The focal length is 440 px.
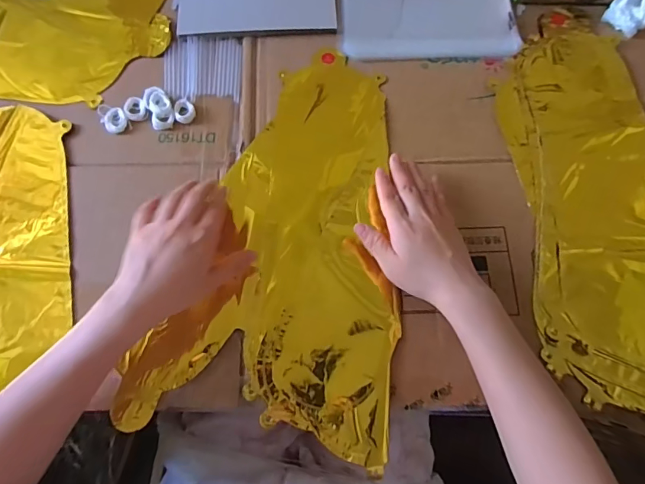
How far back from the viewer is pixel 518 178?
0.481 metres

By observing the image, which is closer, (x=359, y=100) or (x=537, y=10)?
(x=359, y=100)

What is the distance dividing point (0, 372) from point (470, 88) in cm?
57.8

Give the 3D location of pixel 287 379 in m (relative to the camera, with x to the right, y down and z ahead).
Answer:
(-0.034, 0.131, 0.417)

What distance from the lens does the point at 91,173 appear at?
1.529 ft

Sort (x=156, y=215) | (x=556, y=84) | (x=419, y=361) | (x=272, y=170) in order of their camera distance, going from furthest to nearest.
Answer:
(x=556, y=84) > (x=272, y=170) > (x=419, y=361) > (x=156, y=215)

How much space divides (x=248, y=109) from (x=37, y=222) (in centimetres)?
25.8

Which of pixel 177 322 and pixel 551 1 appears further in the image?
pixel 551 1

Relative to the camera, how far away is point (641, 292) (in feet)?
1.477

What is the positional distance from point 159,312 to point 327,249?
0.175m

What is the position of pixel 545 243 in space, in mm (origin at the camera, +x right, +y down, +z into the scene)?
(227, 2, 462)

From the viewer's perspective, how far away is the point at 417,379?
1.390ft

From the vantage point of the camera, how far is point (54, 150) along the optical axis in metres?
0.470

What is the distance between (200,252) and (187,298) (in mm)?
41

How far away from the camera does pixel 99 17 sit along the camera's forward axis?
0.530m

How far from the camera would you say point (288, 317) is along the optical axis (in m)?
0.431

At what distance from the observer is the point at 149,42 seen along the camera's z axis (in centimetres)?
52.2

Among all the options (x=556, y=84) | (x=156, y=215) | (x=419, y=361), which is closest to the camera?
(x=156, y=215)

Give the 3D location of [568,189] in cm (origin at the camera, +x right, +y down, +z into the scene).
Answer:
(25.7, -5.5, 47.4)

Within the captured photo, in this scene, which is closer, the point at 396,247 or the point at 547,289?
the point at 396,247

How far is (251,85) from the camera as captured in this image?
1.664ft

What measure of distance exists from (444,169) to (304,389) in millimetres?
272

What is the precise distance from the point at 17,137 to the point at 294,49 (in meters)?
0.334
